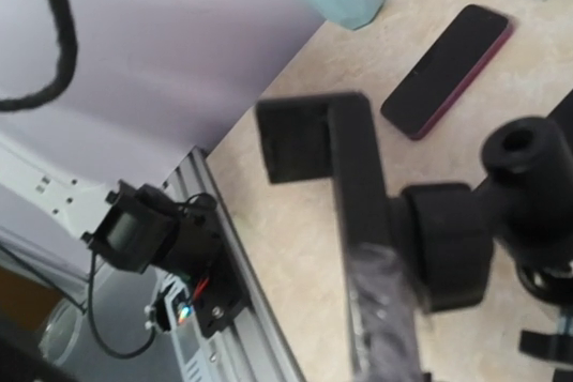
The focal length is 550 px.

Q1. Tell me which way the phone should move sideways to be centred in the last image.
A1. Left

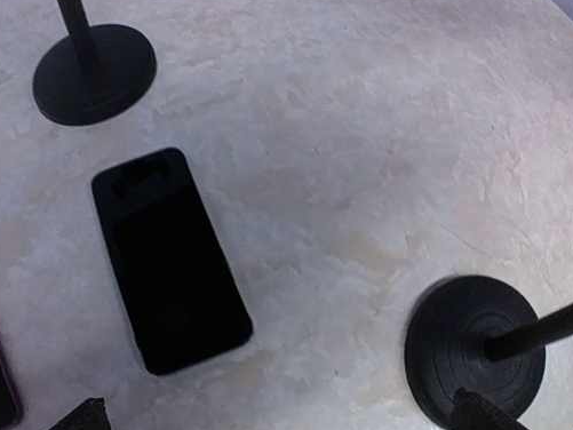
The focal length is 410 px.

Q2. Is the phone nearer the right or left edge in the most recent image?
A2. Left

